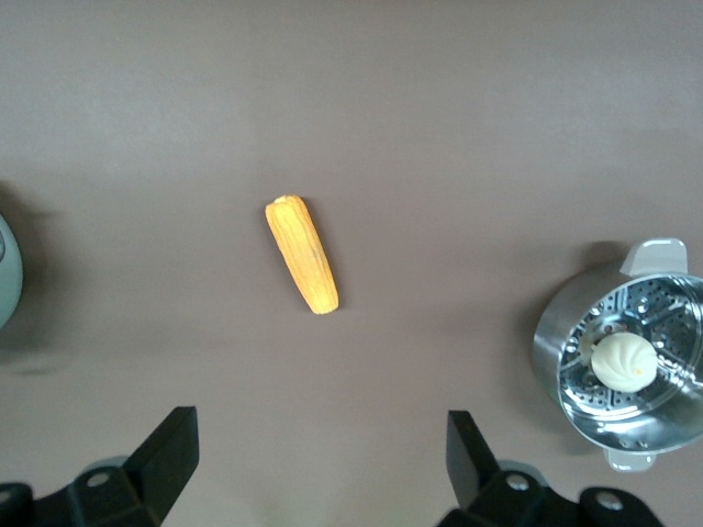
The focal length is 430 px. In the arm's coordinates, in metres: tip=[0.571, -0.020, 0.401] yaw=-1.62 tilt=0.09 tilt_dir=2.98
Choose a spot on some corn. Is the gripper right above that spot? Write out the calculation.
Corn: pixel (289, 219)
Where the gripper would land: (345, 249)
Gap right in the picture ≈ -0.065 m
Gap up in the picture ≈ 0.045 m
Picture right, in the arm's axes = (cos(yaw), sin(yaw)) = (cos(-1.62), sin(-1.62)) = (-0.049, -0.999)
Picture up, in the arm's axes = (-sin(yaw), cos(yaw)) = (0.999, -0.049)
Move = gap right · picture right + gap up · picture up = -0.065 · (-0.049, -0.999) + 0.045 · (0.999, -0.049) = (0.048, 0.063) m
Goal = tip + move = (0.571, -0.020) + (0.048, 0.063) = (0.619, 0.043) m
Distance to move = √(0.048² + 0.063²) = 0.079 m
Lined up (within 0.02 m)? 0.079 ≥ 0.02, so no
